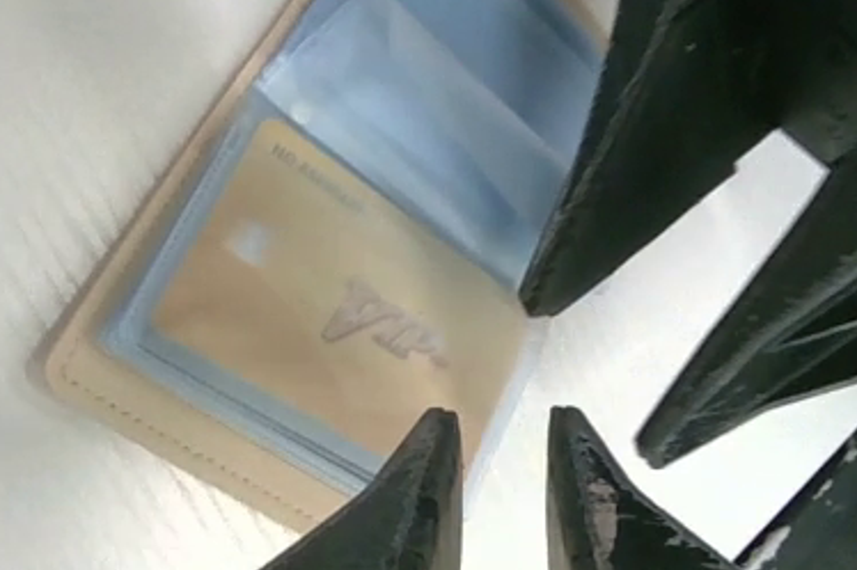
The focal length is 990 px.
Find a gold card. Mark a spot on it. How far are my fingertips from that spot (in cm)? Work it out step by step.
Where the fingertips would meet: pixel (502, 431), depth ≈ 14.9 cm
Gold card: pixel (326, 303), depth ≈ 22.2 cm
Forward = object depth - fingertip depth = 22.2 - 14.9 = 7.3 cm
Right of the fingertips ≈ -4.0 cm
Down from the fingertips ≈ -2.0 cm
Total distance = √(forward² + right² + down²) = √(7.3² + (-4.0)² + (-2.0)²) = 8.6 cm
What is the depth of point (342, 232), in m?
0.226
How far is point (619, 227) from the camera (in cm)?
23.0
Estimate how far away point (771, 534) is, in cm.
33.0
